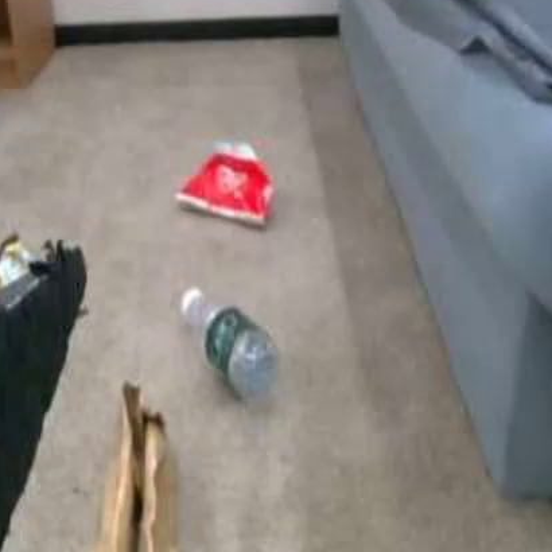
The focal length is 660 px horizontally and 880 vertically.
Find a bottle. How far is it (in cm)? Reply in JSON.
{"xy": [238, 348], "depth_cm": 71.9}
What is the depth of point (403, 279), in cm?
94.1
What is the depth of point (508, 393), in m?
0.60
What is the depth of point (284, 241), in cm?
102.0
